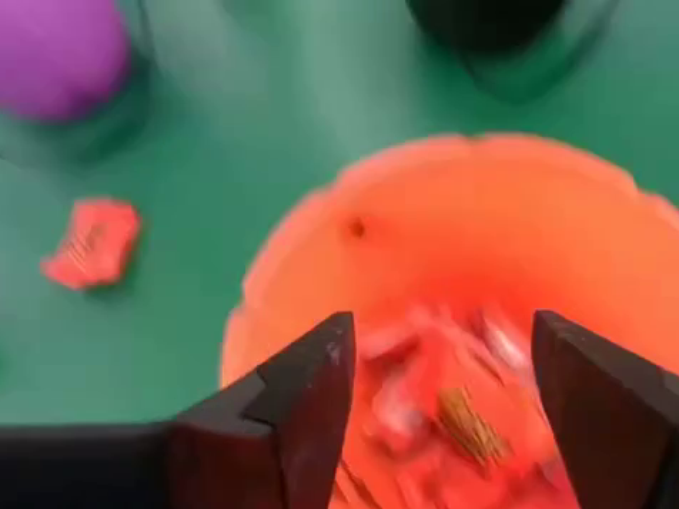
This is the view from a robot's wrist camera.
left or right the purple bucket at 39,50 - Left
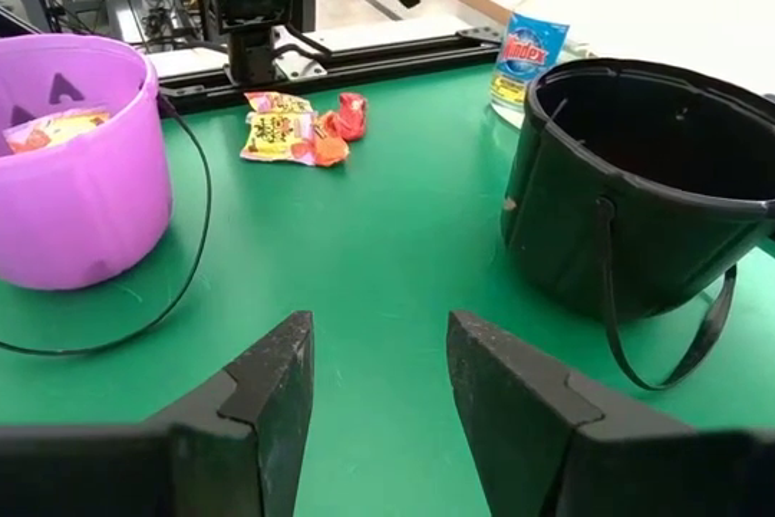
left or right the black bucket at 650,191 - Right
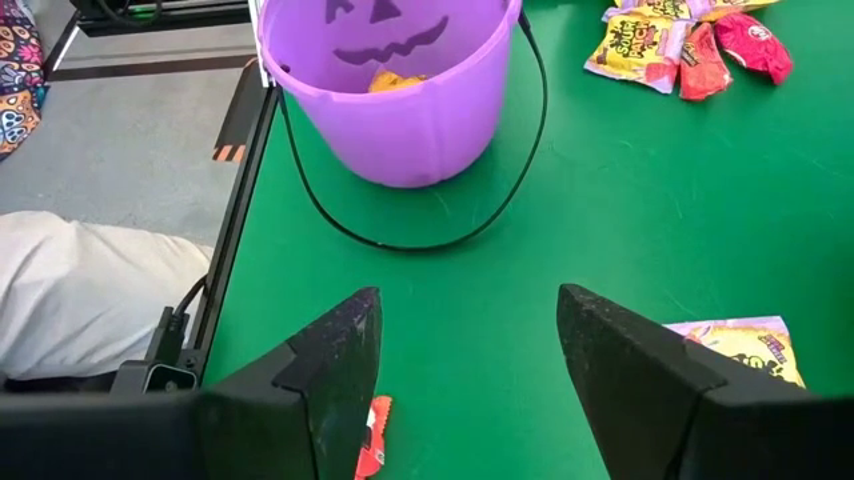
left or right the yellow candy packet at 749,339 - Right
